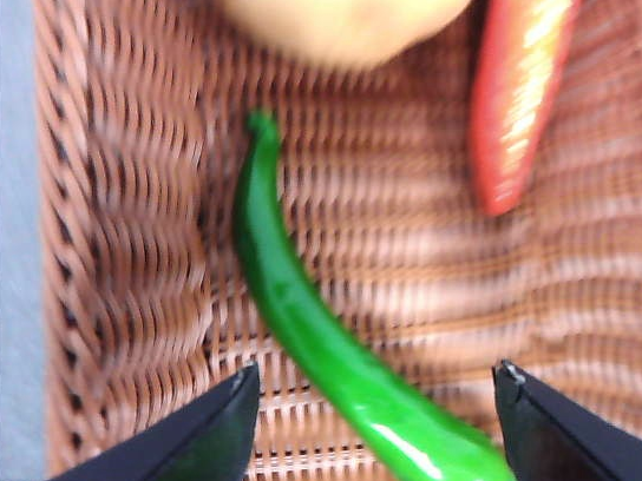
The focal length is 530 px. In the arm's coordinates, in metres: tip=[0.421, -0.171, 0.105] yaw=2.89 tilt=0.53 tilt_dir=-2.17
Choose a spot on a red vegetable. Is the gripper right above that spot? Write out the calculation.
Red vegetable: at (522, 89)
Going straight down, the gripper lands at: (352, 371)
Gap right in the picture: about 0.062 m
Gap up in the picture: about 0.102 m
Picture right, in the arm's axes = (cos(yaw), sin(yaw)) = (cos(2.89), sin(2.89)) = (-0.969, 0.249)
Picture up, in the arm's axes = (-sin(yaw), cos(yaw)) = (-0.249, -0.969)
Move = gap right * picture right + gap up * picture up = 0.062 * (-0.969, 0.249) + 0.102 * (-0.249, -0.969) = (-0.085, -0.083) m
Target = tip + move = (0.421, -0.171) + (-0.085, -0.083) = (0.336, -0.254) m
Distance to move = sqrt((-0.085)^2 + (-0.083)^2) = 0.119 m
Lined up (within 0.02 m)? 0.119 >= 0.02, so no
